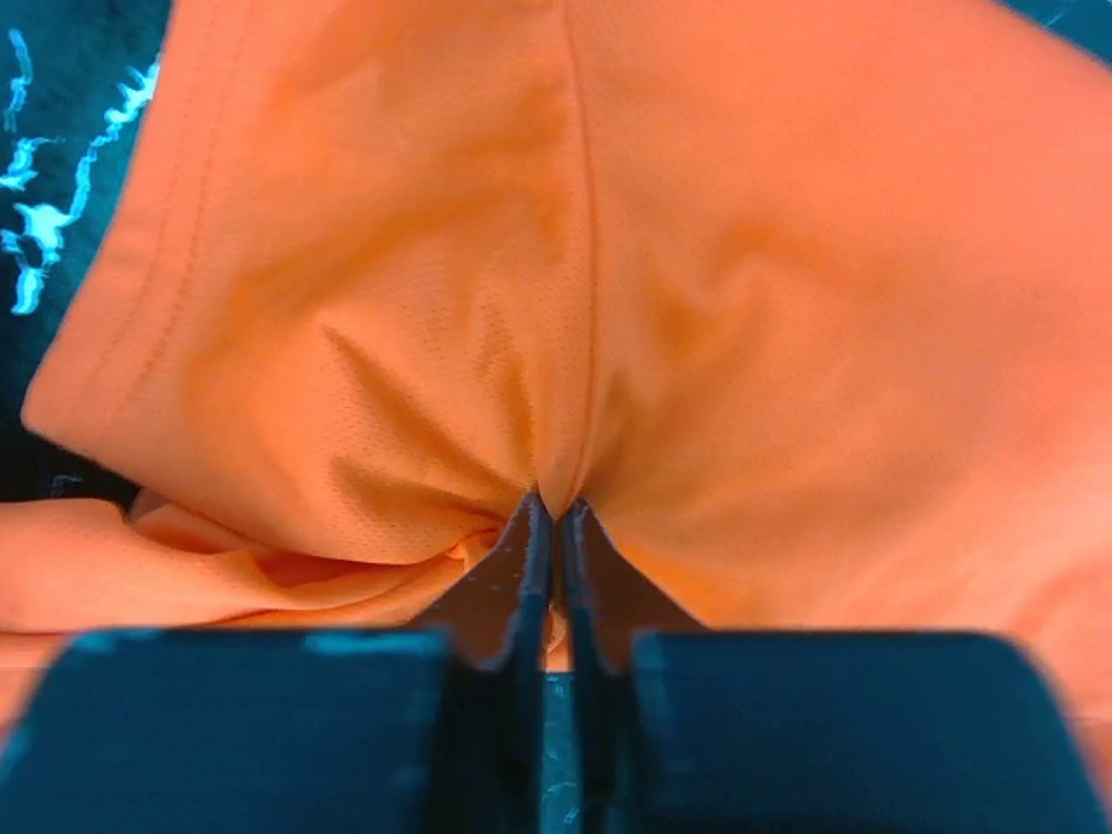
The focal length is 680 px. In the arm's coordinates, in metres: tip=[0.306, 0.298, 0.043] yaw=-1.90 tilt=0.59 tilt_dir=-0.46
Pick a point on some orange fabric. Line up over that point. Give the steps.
Orange fabric: at (742, 273)
Going straight down, the gripper lands at: (551, 495)
Gap right in the picture ~ 0.044 m
Gap up in the picture ~ 0.050 m
Picture right, in the arm's axes = (cos(yaw), sin(yaw)) = (cos(-1.90), sin(-1.90)) = (-0.323, -0.946)
Picture up, in the arm's axes = (-sin(yaw), cos(yaw)) = (0.946, -0.323)
Move = gap right * picture right + gap up * picture up = 0.044 * (-0.323, -0.946) + 0.050 * (0.946, -0.323) = (0.033, -0.058) m
Goal = tip + move = (0.306, 0.298) + (0.033, -0.058) = (0.339, 0.240) m
Length of the move = sqrt(0.033**2 + (-0.058)**2) = 0.067 m
Already lined up (within 0.02 m)? 0.067 >= 0.02, so no
